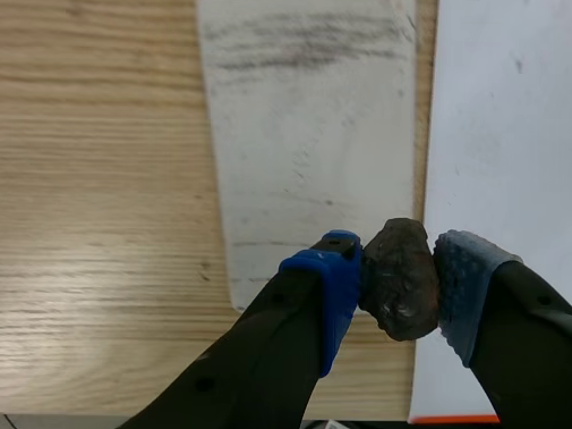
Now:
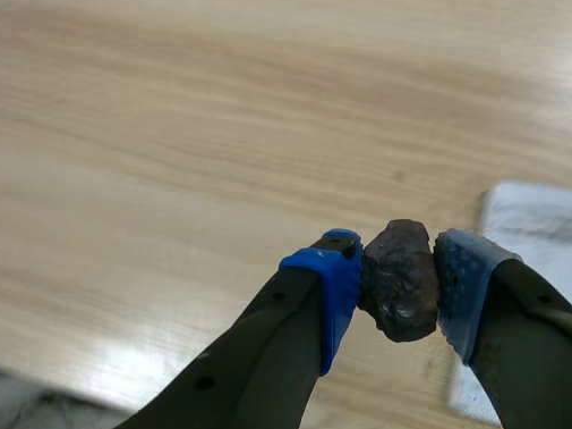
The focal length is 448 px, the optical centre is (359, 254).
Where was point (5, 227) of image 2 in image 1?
out of view
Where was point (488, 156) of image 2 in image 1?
out of view
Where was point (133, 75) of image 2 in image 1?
out of view
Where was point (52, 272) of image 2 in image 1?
out of view
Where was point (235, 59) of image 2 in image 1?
out of view
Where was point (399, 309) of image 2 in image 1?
moved
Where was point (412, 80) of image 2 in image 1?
out of view
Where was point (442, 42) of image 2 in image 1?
out of view
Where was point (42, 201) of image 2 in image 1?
out of view
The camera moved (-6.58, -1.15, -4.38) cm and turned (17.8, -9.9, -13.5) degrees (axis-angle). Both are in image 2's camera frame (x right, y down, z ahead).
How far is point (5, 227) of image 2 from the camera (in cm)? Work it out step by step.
Match in image 1: out of view, so can't triangulate
Depth by eye: about 24.7 cm
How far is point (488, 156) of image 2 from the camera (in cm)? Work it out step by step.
Match in image 1: out of view, so can't triangulate
Depth by eye: about 19.4 cm
